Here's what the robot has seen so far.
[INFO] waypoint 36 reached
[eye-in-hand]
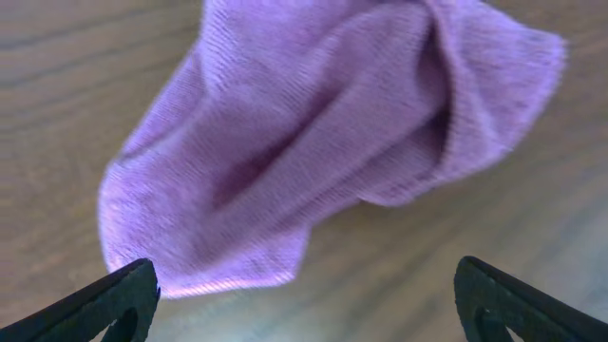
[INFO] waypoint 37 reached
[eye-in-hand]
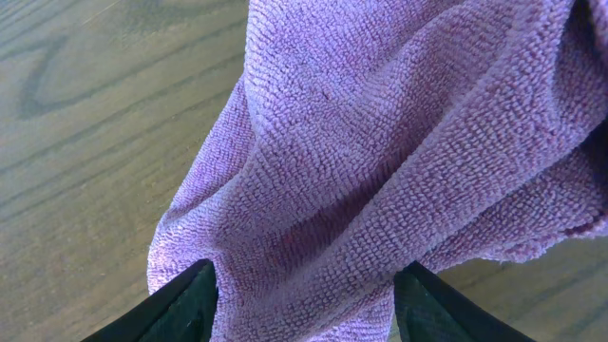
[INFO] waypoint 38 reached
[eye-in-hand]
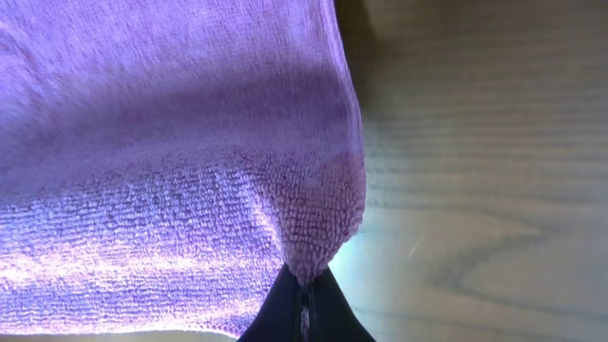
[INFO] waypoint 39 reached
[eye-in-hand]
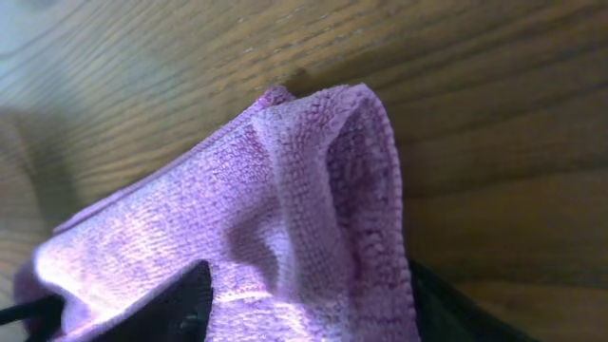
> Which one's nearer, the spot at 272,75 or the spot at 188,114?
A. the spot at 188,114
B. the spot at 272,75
B.
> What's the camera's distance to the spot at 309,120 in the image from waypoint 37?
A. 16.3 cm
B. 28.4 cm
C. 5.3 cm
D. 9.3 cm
D.
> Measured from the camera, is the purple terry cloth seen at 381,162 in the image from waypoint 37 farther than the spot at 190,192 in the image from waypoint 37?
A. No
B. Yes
A.
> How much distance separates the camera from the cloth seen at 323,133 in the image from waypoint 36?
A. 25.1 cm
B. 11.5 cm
B.
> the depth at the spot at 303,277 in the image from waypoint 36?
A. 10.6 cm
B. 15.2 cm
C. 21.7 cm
B.
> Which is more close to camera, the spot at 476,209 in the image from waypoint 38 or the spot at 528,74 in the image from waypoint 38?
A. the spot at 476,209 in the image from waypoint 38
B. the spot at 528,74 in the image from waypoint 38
B.
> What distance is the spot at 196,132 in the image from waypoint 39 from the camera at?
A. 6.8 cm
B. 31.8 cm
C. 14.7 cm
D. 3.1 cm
C.
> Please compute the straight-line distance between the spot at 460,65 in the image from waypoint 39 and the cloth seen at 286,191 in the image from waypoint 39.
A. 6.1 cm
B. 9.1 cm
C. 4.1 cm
A.
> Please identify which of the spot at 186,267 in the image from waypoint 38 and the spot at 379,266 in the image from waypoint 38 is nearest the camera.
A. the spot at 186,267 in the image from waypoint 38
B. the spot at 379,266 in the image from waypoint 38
A.
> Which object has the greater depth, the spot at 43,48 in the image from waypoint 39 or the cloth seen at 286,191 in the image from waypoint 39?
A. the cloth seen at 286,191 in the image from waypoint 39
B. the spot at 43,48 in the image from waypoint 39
B.
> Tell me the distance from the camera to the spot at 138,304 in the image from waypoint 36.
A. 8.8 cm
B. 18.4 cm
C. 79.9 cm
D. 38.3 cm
A.
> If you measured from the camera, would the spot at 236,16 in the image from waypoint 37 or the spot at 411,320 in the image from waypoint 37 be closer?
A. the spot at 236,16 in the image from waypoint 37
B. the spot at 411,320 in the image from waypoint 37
B.
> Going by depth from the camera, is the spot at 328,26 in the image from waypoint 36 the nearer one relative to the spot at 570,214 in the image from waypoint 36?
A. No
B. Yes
B.
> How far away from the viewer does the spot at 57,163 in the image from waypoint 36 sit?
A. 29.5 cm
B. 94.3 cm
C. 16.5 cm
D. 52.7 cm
C.
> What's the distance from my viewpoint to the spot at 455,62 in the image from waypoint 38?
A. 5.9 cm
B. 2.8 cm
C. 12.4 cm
C.
